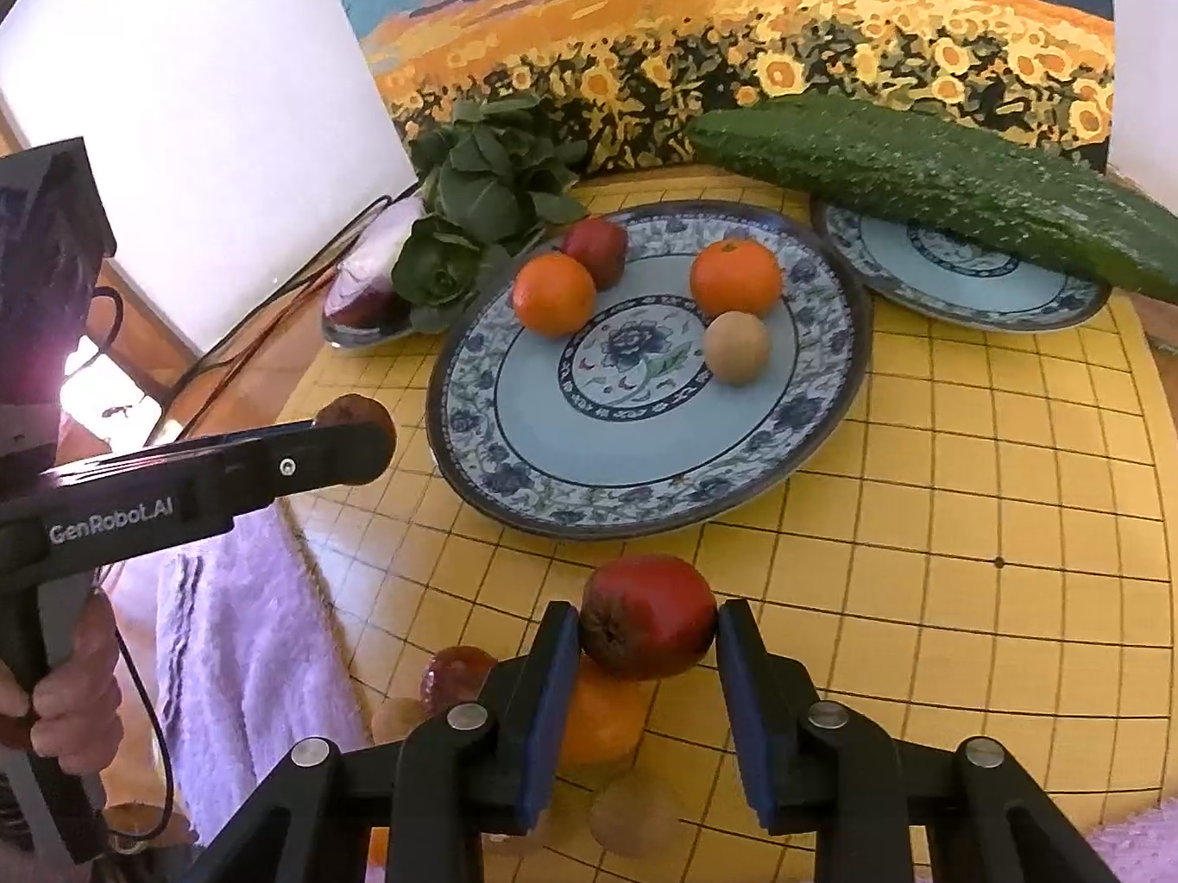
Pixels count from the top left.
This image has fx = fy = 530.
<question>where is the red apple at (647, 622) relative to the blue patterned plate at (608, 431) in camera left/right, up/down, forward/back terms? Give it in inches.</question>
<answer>0.6 to the right, 1.8 down, 3.1 back</answer>
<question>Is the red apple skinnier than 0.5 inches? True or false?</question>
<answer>False</answer>
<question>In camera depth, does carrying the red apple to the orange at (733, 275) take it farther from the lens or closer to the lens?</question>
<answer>farther</answer>
